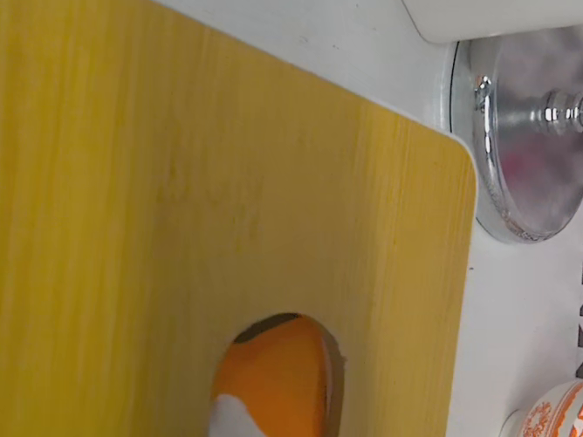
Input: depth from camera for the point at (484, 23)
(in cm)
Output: Roughly 25.9 cm.
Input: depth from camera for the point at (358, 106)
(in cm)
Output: Roughly 13.9 cm.
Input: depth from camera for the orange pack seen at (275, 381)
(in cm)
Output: Roughly 12.8 cm.
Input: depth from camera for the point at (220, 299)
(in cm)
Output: Roughly 11.6 cm.
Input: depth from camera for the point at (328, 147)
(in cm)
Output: Roughly 13.4 cm.
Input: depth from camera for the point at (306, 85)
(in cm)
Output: Roughly 13.0 cm.
